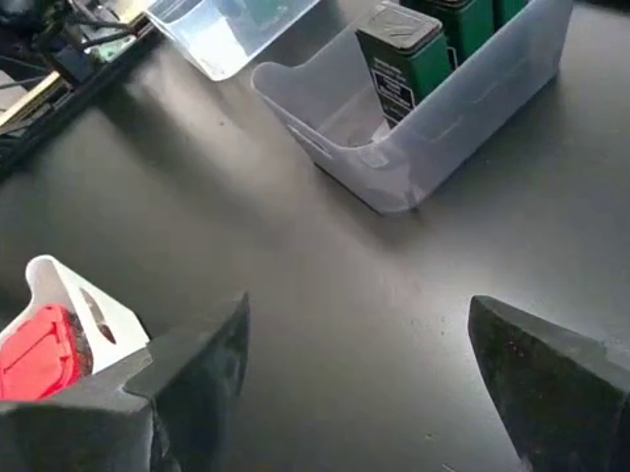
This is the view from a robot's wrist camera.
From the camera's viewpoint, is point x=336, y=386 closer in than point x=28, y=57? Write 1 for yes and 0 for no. 1
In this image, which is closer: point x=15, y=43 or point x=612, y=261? point x=612, y=261
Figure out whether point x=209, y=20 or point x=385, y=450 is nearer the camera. point x=385, y=450
